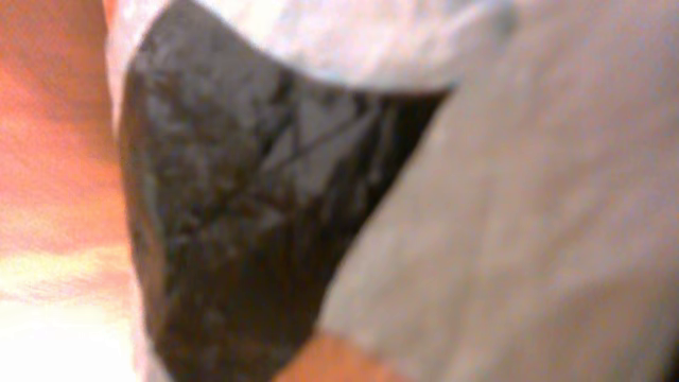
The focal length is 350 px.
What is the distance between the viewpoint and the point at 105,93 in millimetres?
184

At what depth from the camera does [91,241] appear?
17.6cm

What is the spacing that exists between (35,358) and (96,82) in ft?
0.457

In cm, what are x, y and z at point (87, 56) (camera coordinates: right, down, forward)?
(-13.2, -7.0, 18.1)

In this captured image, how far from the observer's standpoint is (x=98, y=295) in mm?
176

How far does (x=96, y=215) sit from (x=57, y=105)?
5.9 cm

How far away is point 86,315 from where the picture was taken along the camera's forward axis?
6.81 inches

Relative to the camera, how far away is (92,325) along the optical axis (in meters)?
0.174

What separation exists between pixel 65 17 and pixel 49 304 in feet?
0.476

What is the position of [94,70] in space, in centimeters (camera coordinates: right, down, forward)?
(-12.9, -6.4, 18.2)

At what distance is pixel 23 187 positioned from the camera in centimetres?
16.3

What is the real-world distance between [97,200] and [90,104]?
5.1 cm

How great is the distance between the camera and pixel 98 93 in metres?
0.182

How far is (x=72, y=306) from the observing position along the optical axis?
0.170m

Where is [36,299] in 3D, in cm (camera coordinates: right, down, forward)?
(-14.3, 5.3, 16.3)

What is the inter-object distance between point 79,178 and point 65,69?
0.186 ft

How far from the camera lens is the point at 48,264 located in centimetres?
16.6
